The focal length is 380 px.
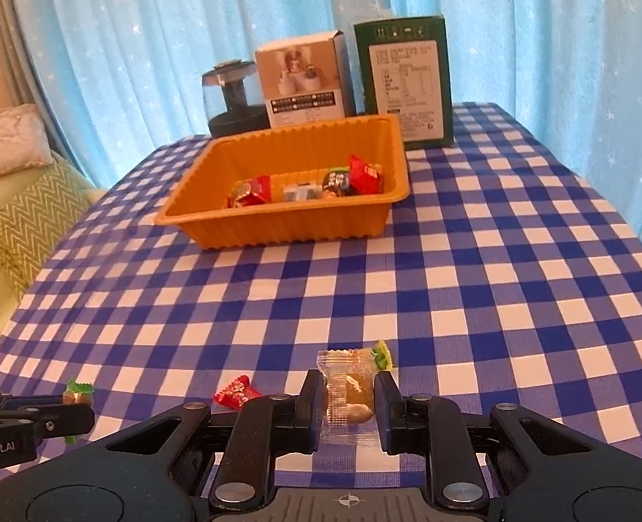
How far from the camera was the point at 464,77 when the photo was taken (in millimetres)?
733

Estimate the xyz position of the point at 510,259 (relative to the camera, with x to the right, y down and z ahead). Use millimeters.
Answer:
(181, -3, 340)

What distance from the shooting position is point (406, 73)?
19.44 inches

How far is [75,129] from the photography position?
1.27 meters

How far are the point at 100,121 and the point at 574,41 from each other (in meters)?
1.49

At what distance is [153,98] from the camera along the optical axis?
1068mm

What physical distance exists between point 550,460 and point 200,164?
51.6cm

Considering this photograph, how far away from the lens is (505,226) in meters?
0.38

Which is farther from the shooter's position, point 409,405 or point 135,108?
point 135,108

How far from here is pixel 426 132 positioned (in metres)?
0.55

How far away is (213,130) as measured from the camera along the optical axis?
70.4cm

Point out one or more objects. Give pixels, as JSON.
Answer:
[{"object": "clear-wrapped candy", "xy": [349, 395]}]

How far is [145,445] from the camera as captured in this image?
2.89 inches

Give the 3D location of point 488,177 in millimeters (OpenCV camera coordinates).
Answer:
(210, -108, 452)

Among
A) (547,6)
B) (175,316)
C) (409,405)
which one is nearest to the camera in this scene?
(409,405)

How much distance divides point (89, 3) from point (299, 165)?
112.4cm

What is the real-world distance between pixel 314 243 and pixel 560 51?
707 mm

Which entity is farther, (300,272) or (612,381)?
(300,272)
